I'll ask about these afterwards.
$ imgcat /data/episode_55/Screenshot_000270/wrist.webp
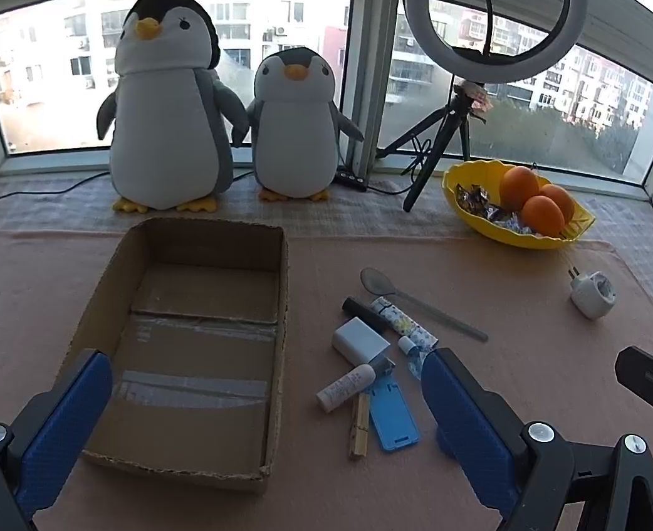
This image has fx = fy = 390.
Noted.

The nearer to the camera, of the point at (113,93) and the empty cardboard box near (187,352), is the empty cardboard box near (187,352).
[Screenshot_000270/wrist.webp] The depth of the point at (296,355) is 363 millimetres.
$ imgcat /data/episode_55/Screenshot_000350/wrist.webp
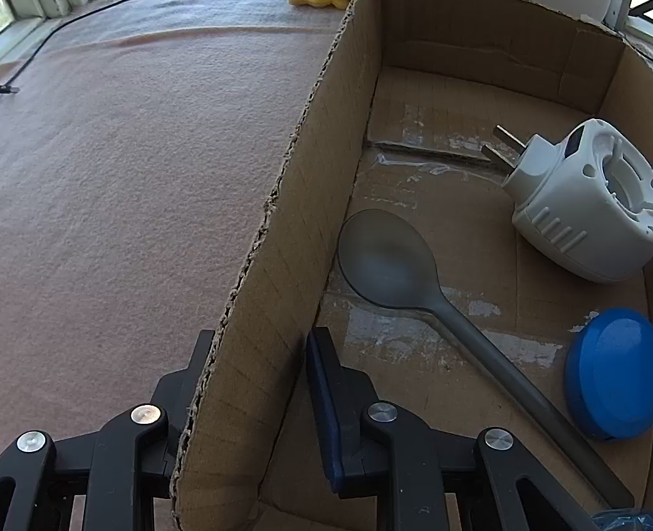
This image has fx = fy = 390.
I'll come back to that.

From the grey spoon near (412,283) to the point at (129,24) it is 376 millimetres.
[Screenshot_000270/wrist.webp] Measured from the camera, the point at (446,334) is 405 millimetres away.
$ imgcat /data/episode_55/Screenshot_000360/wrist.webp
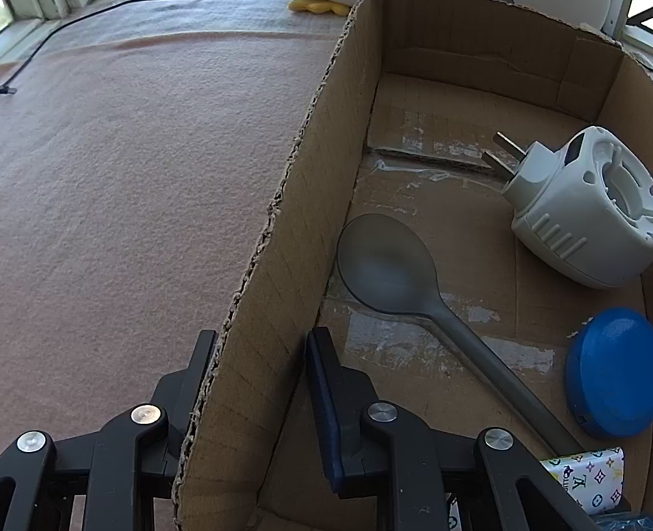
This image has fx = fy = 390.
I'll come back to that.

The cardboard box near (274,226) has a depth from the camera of 88 millimetres.
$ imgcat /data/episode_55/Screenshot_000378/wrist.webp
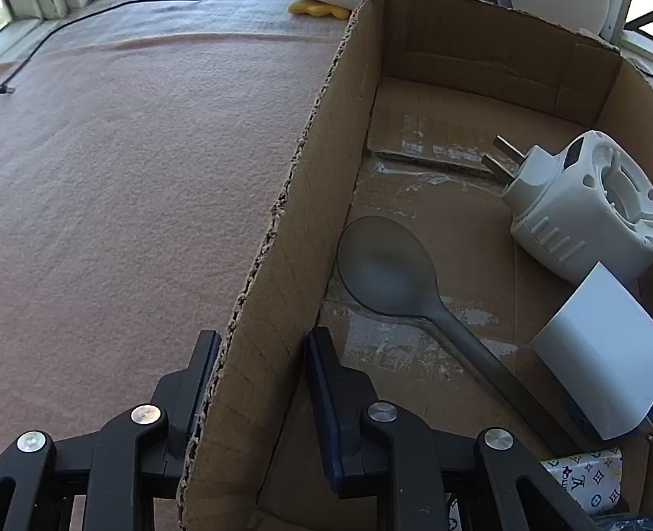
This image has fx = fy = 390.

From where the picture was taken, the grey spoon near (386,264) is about 148 millimetres away.
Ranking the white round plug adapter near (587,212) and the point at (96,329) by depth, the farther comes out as the point at (96,329).
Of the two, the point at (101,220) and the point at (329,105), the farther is the point at (101,220).
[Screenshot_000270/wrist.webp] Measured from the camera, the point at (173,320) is 363 millimetres away.
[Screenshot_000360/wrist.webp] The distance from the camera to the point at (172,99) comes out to 217 millimetres.
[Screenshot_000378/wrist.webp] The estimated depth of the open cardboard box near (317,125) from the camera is 111 millimetres.
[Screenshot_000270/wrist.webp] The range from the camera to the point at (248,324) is 374 millimetres.
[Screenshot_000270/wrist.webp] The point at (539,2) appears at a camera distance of 427 millimetres.
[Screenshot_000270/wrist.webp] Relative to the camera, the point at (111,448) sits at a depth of 254 millimetres.
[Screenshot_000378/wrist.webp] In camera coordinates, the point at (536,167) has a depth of 135 millimetres.
